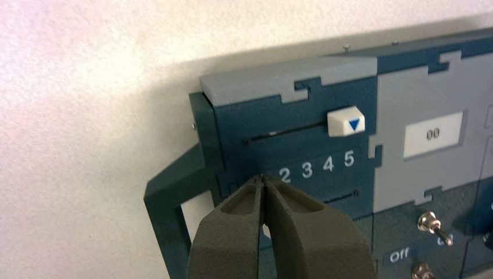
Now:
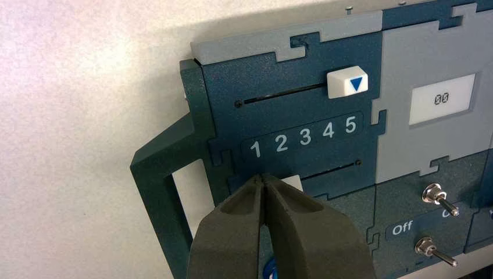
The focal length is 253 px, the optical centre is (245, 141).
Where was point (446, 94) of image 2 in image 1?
[437, 130]
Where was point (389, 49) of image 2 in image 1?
[384, 90]
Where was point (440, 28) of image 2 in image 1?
[429, 72]
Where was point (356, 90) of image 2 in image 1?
[354, 130]
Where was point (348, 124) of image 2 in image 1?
[347, 158]
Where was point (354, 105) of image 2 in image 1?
[352, 141]
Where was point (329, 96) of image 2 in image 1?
[330, 134]
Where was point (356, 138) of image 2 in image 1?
[354, 170]
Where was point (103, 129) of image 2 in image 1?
[113, 155]
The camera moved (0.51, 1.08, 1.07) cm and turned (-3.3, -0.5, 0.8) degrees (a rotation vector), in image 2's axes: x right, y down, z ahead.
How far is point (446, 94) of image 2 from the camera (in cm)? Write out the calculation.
In image 1: (437, 130)
Lens distortion: small
Corrected for the turn = (437, 130) rotated by (3.3, 0.5, -0.8) degrees = (441, 112)
Disparity in y = 112 − 94 = 18 px
Pixels from centre = 112 − 141 = -29 px
Depth = (focal length × move down − pixels from centre × move ahead) ÷ disparity = (253 × 1.08 − (-29) × 1.07) ÷ 18 = (273.24 − (-31.03)) ÷ 18 = 304.27 ÷ 18 = 16.9 cm
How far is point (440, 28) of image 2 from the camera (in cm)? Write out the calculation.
In image 1: (429, 72)
Lens distortion: small
Corrected for the turn = (429, 72) rotated by (3.3, 0.5, -0.8) degrees = (435, 53)
Disparity in y = 53 − 28 = 25 px
Pixels from centre = 53 − 141 = -88 px
Depth = (focal length × move down − pixels from centre × move ahead) ÷ disparity = (253 × 1.08 − (-88) × 1.07) ÷ 25 = (273.24 − (-94.16)) ÷ 25 = 367.4 ÷ 25 = 14.7 cm
